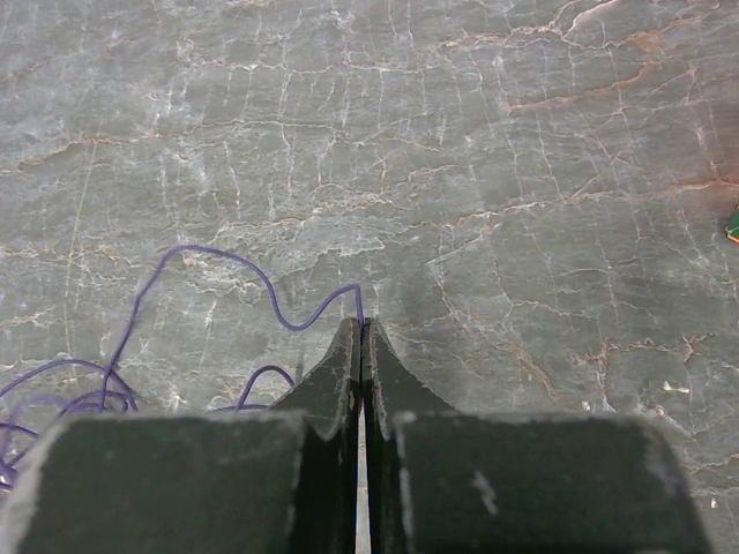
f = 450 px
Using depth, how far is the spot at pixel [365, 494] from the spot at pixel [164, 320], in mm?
154 millimetres.
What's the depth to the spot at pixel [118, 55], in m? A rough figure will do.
0.25 metres.
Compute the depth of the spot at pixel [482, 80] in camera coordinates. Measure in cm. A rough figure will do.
21 centimetres.
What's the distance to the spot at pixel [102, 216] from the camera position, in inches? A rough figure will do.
9 inches.
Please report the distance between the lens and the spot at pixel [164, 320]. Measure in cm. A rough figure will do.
21 centimetres.
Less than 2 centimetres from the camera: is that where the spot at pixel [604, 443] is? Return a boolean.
False
